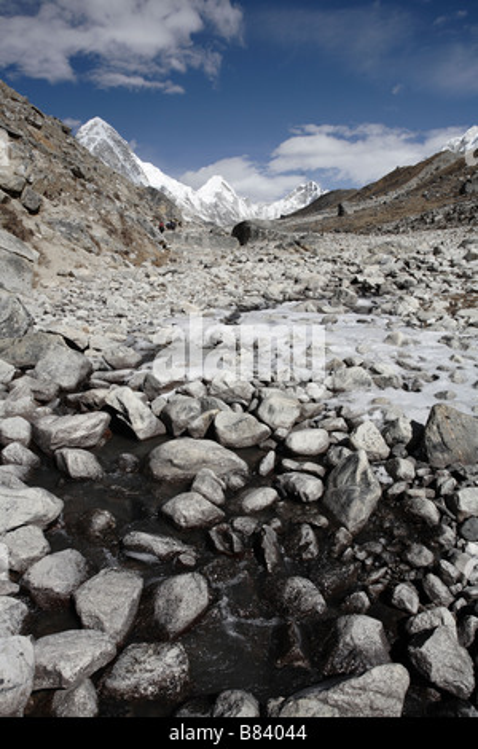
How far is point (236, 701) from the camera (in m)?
3.473
